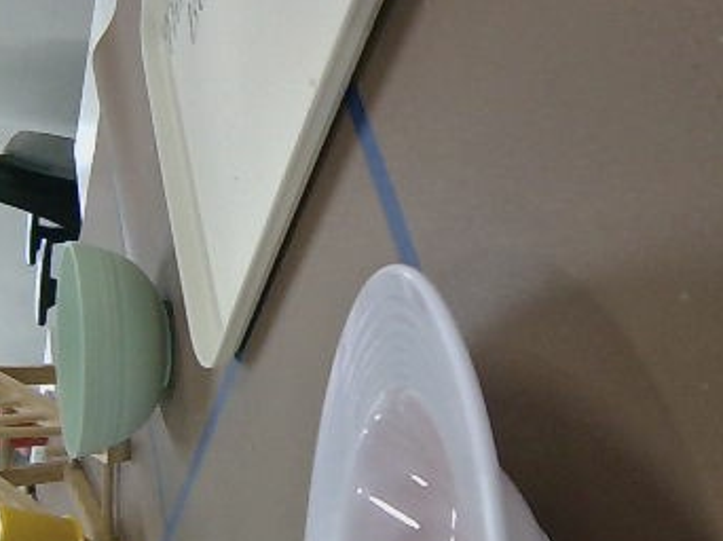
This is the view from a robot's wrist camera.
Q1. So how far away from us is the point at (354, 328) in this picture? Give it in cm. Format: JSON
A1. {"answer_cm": 27.6}

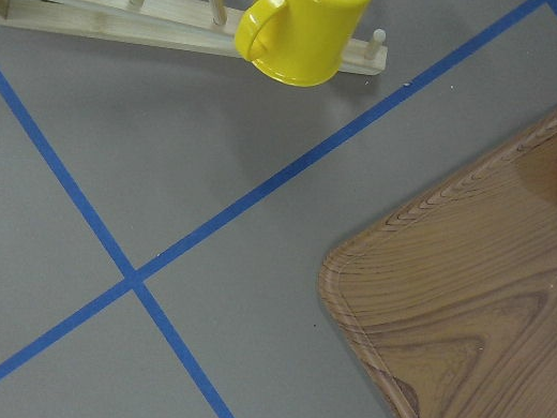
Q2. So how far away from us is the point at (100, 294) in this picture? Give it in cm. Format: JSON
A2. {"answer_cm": 39.0}

